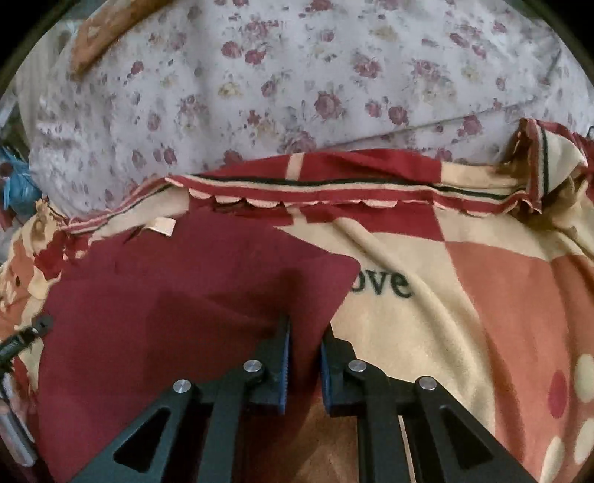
Which sits further from the lens, the spot at (391, 421) or the spot at (182, 337)?
=> The spot at (182, 337), it's more distant.
Which sits further from the lens, the spot at (322, 246) or the printed word at (386, 284)?
=> The spot at (322, 246), it's more distant.
Which sits further from the lens, the spot at (482, 316) or the spot at (367, 228)?
=> The spot at (367, 228), it's more distant.
